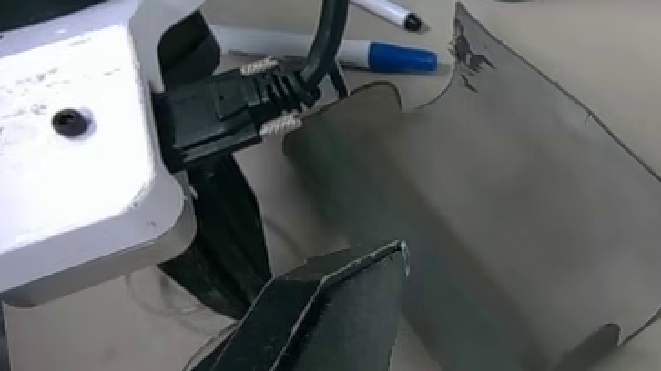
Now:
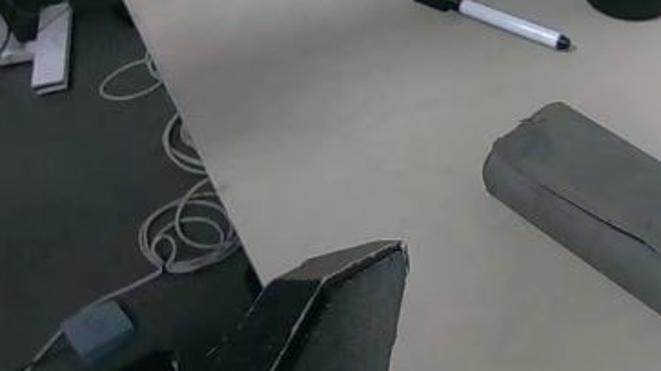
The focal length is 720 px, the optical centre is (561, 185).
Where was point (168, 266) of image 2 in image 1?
hidden
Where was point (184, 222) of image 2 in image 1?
hidden
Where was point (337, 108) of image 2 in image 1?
hidden
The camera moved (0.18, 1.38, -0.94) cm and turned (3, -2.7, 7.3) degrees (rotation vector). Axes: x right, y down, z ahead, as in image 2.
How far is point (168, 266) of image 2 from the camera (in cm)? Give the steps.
In image 1: hidden, so can't triangulate
Estimated depth ≈ 114.6 cm
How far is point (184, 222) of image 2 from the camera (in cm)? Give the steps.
In image 1: hidden, so can't triangulate
Estimated depth ≈ 121.0 cm
